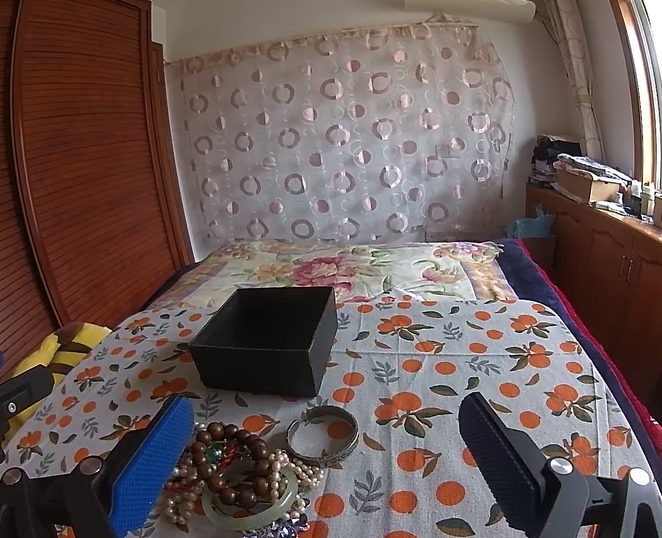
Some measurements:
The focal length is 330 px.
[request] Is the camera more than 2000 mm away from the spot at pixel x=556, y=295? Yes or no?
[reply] no
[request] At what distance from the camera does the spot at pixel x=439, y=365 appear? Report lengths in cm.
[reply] About 31.2 cm from the camera.
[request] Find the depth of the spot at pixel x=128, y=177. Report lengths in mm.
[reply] It's roughly 1082 mm from the lens.
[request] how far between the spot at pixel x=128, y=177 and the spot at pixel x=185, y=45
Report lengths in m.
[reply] roughly 1.561 m
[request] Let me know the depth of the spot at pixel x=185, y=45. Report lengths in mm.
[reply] That's 1842 mm.
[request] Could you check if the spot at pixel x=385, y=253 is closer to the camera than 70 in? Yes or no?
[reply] yes
